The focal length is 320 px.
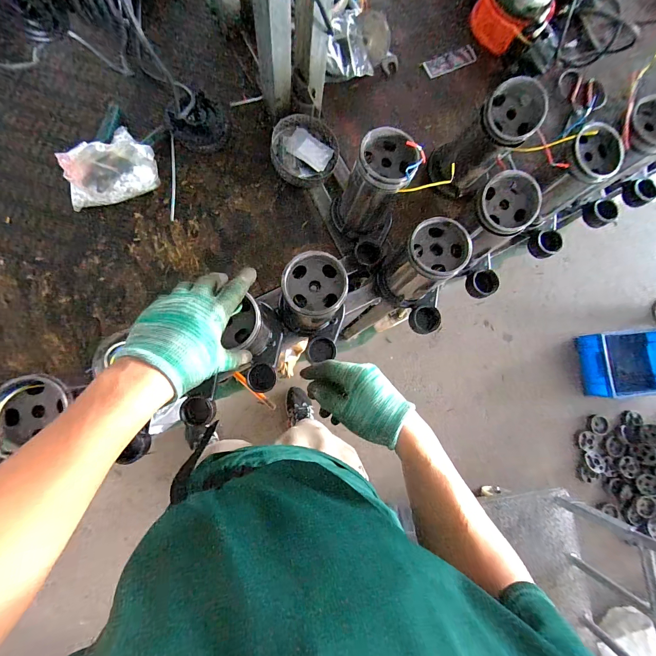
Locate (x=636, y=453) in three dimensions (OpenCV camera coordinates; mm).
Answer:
(1388, 565, 1423)

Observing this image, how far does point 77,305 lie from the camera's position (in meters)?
0.573

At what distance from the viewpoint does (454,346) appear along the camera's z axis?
1.446 m

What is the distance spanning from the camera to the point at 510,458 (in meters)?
1.469

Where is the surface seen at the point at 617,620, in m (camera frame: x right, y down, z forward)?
(1.255, 1.266, 1.371)

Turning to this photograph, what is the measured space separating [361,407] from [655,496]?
188.8 centimetres

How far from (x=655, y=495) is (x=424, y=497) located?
180.0 cm

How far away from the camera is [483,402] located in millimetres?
1500

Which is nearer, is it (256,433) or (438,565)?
(438,565)

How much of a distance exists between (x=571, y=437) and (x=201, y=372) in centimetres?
172.2

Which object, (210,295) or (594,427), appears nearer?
(210,295)

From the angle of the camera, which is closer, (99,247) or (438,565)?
(438,565)

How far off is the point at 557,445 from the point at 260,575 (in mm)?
1683

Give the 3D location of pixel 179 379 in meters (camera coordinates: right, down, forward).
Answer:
(-0.147, 0.050, 0.312)

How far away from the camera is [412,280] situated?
56.6 cm

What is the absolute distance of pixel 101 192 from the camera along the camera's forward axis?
56.0 centimetres

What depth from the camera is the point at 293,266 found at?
1.438ft

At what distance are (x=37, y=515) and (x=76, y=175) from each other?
0.544m

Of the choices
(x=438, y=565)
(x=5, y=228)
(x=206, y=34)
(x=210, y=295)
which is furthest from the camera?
(x=206, y=34)

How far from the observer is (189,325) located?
33.1 cm

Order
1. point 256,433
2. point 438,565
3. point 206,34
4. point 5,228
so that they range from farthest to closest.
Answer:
1. point 256,433
2. point 206,34
3. point 5,228
4. point 438,565

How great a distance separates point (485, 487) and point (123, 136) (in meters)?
1.658

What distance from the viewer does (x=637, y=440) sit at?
1.446 m
